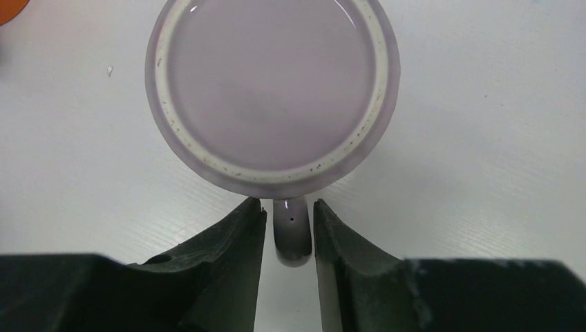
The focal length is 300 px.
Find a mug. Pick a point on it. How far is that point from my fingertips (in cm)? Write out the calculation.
Where the fingertips would meet: at (287, 202), depth ≈ 14.9 cm
Mug: at (273, 72), depth ≈ 11.5 cm
Ahead = object depth − fingertip depth = 11.5 − 14.9 = -3.4 cm
Right of the fingertips ≈ -0.4 cm
Down from the fingertips ≈ -5.4 cm
Total distance = √(ahead² + right² + down²) = √((-3.4)² + (-0.4)² + (-5.4)²) = 6.4 cm
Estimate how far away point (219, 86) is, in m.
0.11
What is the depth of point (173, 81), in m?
0.11
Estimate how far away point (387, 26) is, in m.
0.11
